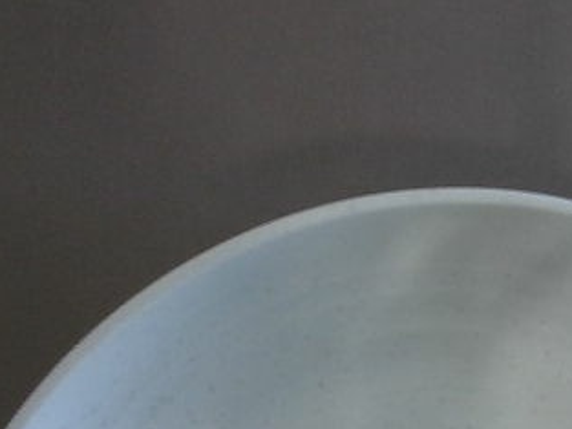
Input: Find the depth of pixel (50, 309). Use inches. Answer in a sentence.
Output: From the viewpoint of this photo, pixel (50, 309) is 7.2 in away.
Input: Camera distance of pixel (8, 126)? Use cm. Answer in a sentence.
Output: Looking through the camera, pixel (8, 126) is about 18.5 cm away.
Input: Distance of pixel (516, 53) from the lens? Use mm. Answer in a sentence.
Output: The camera is separated from pixel (516, 53) by 185 mm.
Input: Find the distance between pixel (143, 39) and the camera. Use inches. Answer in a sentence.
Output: From where the picture was taken, pixel (143, 39) is about 7.3 in away.
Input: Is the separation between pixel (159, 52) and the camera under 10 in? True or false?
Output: True
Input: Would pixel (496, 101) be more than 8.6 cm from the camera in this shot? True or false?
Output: True
